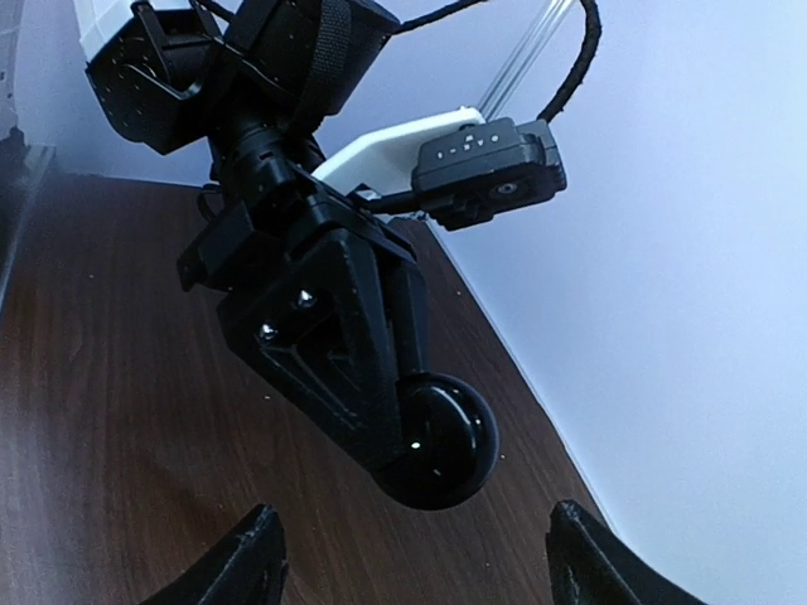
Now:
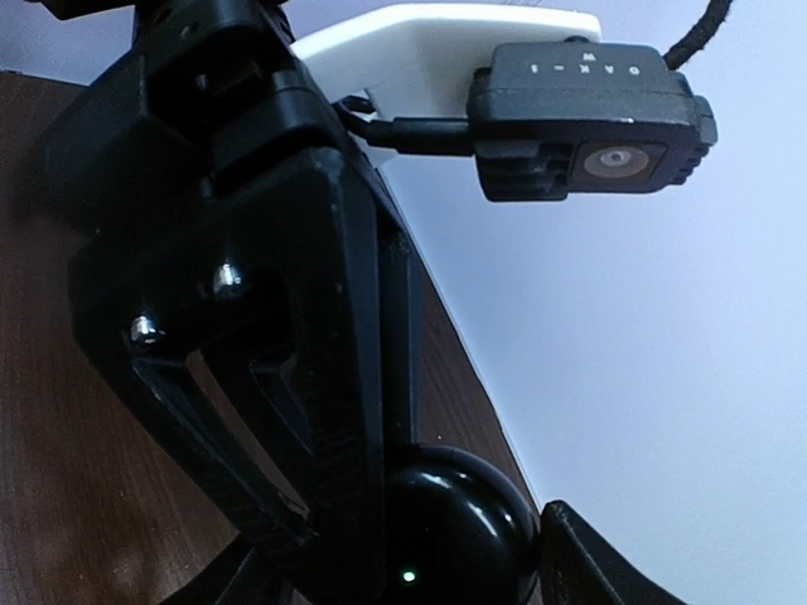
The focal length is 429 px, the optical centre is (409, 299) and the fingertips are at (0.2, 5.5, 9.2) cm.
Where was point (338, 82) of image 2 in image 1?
[345, 184]
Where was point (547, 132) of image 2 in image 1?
[455, 189]
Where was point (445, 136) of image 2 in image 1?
[407, 202]
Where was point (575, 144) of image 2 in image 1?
[475, 189]
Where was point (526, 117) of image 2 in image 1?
[438, 185]
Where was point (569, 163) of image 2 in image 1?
[480, 198]
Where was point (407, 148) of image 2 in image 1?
[393, 211]
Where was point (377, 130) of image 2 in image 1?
[374, 205]
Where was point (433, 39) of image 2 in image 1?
[389, 148]
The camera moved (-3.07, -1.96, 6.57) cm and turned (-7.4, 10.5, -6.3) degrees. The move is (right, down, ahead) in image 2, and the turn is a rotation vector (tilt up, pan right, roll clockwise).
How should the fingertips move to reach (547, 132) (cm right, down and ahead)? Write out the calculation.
In image 1: (455, 189)
Lens distortion: noticeable, but triangulation still works here
Corrected for the turn = (455, 189) rotated by (7.4, -10.5, 6.3) degrees = (392, 130)
Parallax in x = 392 − 547 = -155 px
Pixels from centre = 392 − 409 = -17 px
Depth = (focal length × move right − pixels from centre × move ahead) ÷ parallax = (429 × (-3.07) − (-17) × 6.57) ÷ (-155) = (-1317.03 − (-111.69)) ÷ (-155) = -1205.34 ÷ (-155) = 7.8 cm
Right of the camera ≈ 2.8 cm
Down from the camera ≈ -3.3 cm
From the fingertips = (right, down, depth) − fingertips = (2.8, -3.3, 7.8) − (0.2, 5.5, 9.2) = (2.6, -8.8, -1.4) cm
Would closing now pinch that exact spot? no
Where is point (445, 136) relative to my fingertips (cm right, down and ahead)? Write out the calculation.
In image 1: (407, 202)
Lens distortion: small
Corrected for the turn = (407, 202) rotated by (7.4, -10.5, 6.3) degrees = (340, 135)
Parallax in x = 340 − 445 = -105 px
Pixels from centre = 340 − 409 = -69 px
Depth = (focal length × move right − pixels from centre × move ahead) ÷ parallax = (429 × (-3.07) − (-69) × 6.57) ÷ (-105) = (-1317.03 − (-453.33)) ÷ (-105) = -863.7 ÷ (-105) = 8.2 cm
Right of the camera ≈ 0.7 cm
Down from the camera ≈ -3.3 cm
From the fingertips = (right, down, depth) − fingertips = (0.7, -3.3, 8.2) − (0.2, 5.5, 9.2) = (0.5, -8.8, -1.0) cm
Would closing now pinch that exact spot? no
